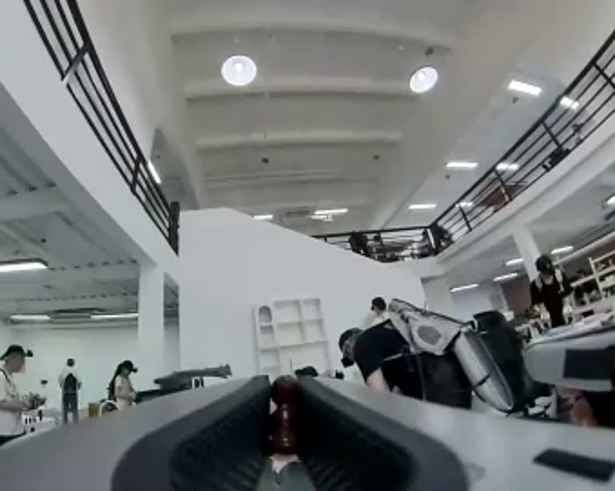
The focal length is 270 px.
### For the log: distance between the spot at column 289, row 254 and the spot at column 287, row 240, in meters?
The actual distance between the spot at column 289, row 254 and the spot at column 287, row 240 is close to 0.27 m.

### I'd like the distance from the camera to the spot at column 289, row 254. (in meters)
The distance from the camera to the spot at column 289, row 254 comes out to 4.59 m.

### Calculate the distance from the spot at column 162, row 60 to the spot at column 227, row 134. (in meters)
The distance separating the spot at column 162, row 60 and the spot at column 227, row 134 is roughly 2.93 m.

### Can you tell if the spot at column 287, row 240 is more than 2 m away from the camera?
yep

### Tell me how far it is between the spot at column 216, row 350 and the spot at column 280, row 17. (in meters)
A straight line from the spot at column 216, row 350 to the spot at column 280, row 17 would be 5.81 m long.

### Of the two, the spot at column 216, row 350 and the spot at column 227, row 134, which is closest to the camera?
Between the spot at column 227, row 134 and the spot at column 216, row 350, the nearer to the camera turns out to be the spot at column 216, row 350.

### Depth reading at the spot at column 162, row 60, in meters?
The range from the camera to the spot at column 162, row 60 is 3.68 m.

### At what distance from the camera does the spot at column 71, row 381 appear, in meters?
In this image, the depth of the spot at column 71, row 381 is roughly 4.87 m.

